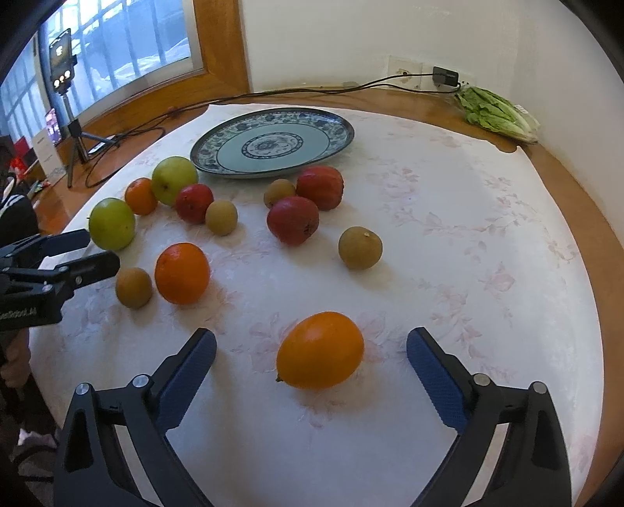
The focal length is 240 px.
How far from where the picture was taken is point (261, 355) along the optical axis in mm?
114

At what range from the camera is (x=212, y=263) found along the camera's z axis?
14.9cm

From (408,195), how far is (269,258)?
12.5cm

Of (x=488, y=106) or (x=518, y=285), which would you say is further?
(x=488, y=106)

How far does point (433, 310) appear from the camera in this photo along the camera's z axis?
12.4 cm

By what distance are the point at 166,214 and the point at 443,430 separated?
25.0 cm

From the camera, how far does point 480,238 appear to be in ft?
0.50

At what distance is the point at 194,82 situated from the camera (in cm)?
38.7

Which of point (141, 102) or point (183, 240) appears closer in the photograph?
point (183, 240)

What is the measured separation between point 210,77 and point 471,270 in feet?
1.95

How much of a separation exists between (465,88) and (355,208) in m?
0.47

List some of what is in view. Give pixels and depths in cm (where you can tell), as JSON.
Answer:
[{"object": "tripod", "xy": [74, 129]}, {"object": "oval orange fruit", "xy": [320, 355], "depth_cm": 8.8}]

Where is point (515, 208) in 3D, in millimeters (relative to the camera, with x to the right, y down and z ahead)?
(203, -54, 173)

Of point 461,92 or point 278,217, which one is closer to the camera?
point 278,217

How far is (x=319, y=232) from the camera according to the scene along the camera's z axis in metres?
0.16

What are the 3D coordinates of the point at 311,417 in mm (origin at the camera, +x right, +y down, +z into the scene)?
(-1, 71, 95)

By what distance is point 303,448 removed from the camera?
0.280 ft

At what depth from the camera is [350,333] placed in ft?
0.31
